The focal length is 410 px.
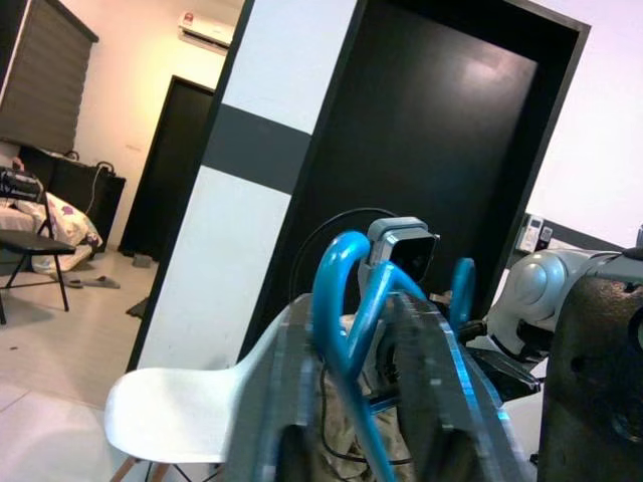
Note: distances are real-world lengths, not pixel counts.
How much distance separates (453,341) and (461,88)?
1.425 meters

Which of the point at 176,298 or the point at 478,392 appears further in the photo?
the point at 176,298

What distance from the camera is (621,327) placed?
21.5 cm

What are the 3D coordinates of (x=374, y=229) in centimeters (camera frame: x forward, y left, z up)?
(27.5, -3.3, 0.6)

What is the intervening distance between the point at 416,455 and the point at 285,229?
1.143 meters

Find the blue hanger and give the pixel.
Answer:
(338, 302)

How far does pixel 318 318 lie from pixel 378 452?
5.4 centimetres

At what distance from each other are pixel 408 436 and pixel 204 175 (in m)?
1.179

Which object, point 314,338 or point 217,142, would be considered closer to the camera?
point 314,338

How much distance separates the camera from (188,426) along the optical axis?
93.4cm

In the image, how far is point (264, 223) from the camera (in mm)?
1195

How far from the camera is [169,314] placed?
1177 millimetres

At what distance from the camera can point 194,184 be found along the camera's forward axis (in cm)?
117.1

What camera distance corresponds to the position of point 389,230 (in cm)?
26.6

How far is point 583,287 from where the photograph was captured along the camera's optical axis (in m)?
0.251

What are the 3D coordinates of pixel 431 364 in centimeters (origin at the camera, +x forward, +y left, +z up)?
(7.5, -1.9, -2.3)

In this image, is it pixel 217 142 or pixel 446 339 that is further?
pixel 217 142

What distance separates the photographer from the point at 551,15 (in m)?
1.295
